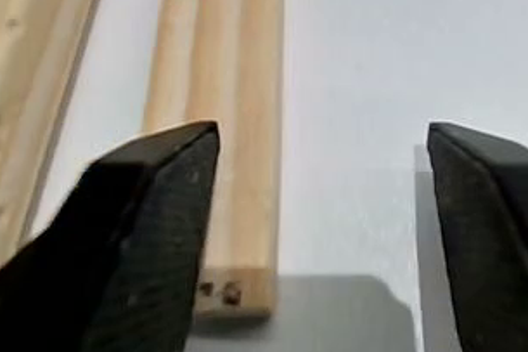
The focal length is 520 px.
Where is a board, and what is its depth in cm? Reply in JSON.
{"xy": [217, 52], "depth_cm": 12.1}
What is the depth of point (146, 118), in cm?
11.5
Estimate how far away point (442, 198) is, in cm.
9.3
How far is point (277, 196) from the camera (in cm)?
10.8
